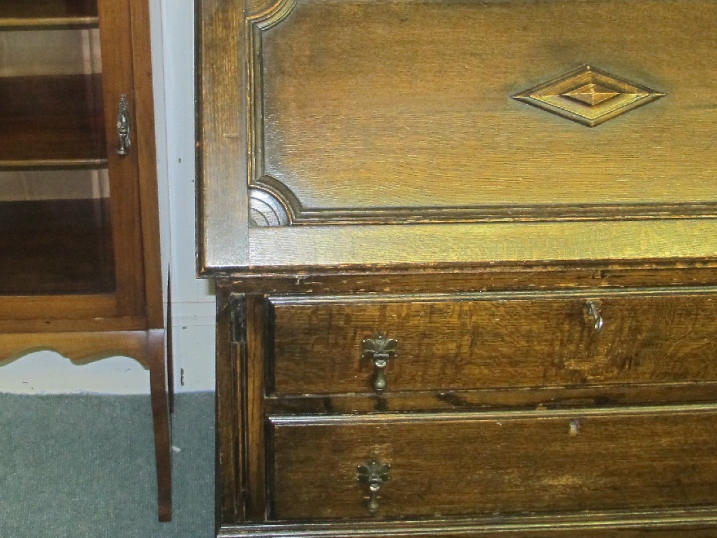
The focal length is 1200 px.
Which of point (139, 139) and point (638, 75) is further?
point (139, 139)

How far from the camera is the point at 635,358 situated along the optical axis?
162 centimetres

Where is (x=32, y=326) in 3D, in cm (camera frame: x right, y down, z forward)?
(-58, 10, 213)

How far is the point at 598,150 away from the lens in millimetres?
1535

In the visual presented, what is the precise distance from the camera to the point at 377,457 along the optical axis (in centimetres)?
167

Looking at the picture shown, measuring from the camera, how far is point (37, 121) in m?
2.02

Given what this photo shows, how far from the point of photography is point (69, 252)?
85.0 inches

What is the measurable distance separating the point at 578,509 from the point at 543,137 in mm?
568

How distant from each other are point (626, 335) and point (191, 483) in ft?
4.05

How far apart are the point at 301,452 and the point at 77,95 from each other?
0.75 metres

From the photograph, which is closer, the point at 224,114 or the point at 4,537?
the point at 224,114

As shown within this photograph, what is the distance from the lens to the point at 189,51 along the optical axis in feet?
7.92

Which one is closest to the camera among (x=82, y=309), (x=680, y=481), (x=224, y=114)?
(x=224, y=114)

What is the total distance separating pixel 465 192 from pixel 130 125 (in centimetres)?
66

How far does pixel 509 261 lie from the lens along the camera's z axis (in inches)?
58.6

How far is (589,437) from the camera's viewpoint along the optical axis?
5.57 feet

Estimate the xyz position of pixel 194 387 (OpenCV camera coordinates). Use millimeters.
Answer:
(-383, 277, 2801)

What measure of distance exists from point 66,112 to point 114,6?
0.91 ft

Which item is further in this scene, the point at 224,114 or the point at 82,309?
the point at 82,309

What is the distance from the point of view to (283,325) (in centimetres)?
153

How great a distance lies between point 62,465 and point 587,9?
1546 mm

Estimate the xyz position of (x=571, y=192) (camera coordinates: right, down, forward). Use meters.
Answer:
(0.27, -0.10, 1.52)

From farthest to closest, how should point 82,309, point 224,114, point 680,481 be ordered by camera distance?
point 82,309, point 680,481, point 224,114
